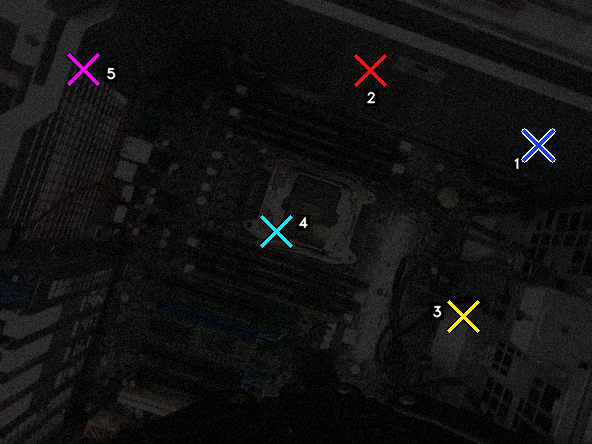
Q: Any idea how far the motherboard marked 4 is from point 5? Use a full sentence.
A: Taking depth into account, the motherboard marked 4 and point 5 are 7.1 in apart.
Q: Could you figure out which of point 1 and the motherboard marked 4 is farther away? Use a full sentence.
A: Between the motherboard marked 4 and point 1, the one that lies farther from the camera is the motherboard marked 4.
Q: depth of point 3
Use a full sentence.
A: In this image, the depth of point 3 is roughly 13.7 in.
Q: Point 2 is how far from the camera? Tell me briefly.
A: In camera coordinates, point 2 has a depth of 9.4 in.
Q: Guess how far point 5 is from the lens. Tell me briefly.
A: Along the camera's viewing axis, point 5 is 8.5 in out.
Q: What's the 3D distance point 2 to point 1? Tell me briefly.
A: The Euclidean distance from point 2 to point 1 measures 5.3 in.
